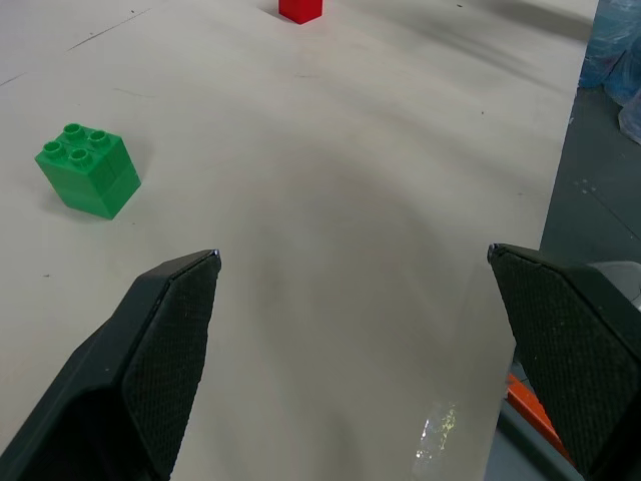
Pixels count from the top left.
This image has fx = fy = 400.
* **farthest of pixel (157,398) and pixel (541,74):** pixel (541,74)
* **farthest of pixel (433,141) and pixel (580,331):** pixel (433,141)
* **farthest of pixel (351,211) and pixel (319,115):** pixel (319,115)
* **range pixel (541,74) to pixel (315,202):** 10.2 inches
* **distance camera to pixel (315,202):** 9.7 inches
